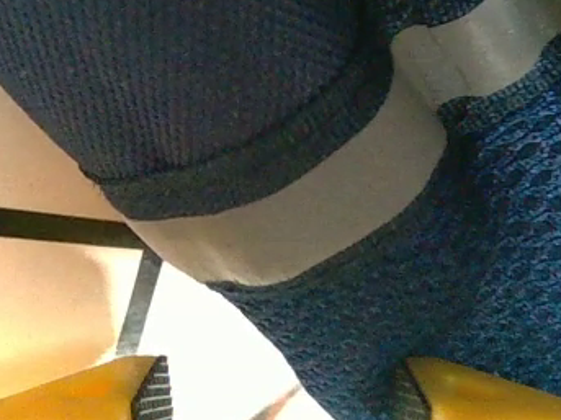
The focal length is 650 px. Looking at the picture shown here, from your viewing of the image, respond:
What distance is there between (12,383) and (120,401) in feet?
0.081

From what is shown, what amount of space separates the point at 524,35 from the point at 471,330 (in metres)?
0.038

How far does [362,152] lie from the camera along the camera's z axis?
7.1 cm

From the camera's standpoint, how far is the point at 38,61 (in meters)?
0.063

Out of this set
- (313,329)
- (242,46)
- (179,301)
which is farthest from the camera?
(179,301)

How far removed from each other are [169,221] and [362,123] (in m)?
0.025

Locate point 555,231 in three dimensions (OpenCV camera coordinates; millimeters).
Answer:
(32, 2, 77)

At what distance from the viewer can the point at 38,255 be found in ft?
0.292

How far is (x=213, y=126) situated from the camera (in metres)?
0.067

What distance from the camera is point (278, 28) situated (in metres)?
0.063

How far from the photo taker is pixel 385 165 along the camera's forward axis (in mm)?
72

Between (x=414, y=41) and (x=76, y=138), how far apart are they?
3.8 centimetres

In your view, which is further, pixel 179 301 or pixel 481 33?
pixel 179 301

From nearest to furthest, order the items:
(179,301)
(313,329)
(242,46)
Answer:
(242,46) < (313,329) < (179,301)

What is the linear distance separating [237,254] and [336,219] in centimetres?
1.2

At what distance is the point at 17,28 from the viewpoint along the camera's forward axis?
6.1 cm

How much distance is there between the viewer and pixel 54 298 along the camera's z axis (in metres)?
0.093

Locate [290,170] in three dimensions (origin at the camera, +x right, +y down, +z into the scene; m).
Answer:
(0.001, -0.004, 0.071)

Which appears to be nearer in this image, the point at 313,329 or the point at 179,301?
the point at 313,329

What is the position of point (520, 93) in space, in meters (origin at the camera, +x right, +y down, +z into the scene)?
(0.027, -0.013, 0.072)

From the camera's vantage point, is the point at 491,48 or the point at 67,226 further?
the point at 67,226

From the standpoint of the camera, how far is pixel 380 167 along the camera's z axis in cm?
7.2
